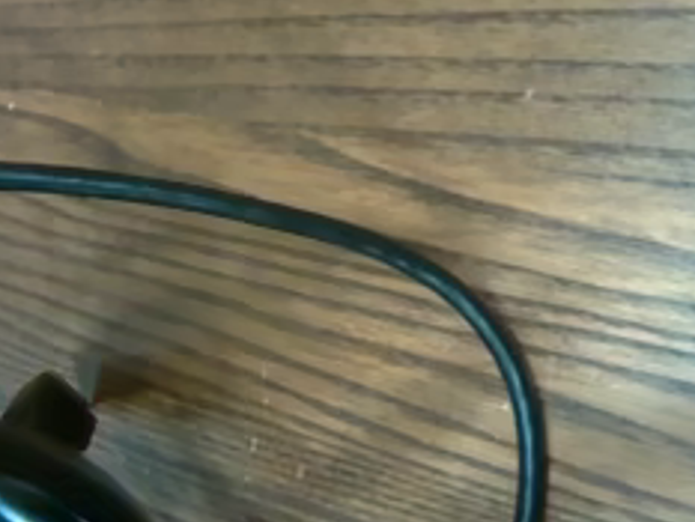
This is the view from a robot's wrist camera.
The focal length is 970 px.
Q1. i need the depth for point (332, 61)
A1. 19.6 cm.

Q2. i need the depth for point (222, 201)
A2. 20.8 cm.

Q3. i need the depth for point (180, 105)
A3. 21.8 cm.

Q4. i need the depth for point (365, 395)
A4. 19.0 cm.

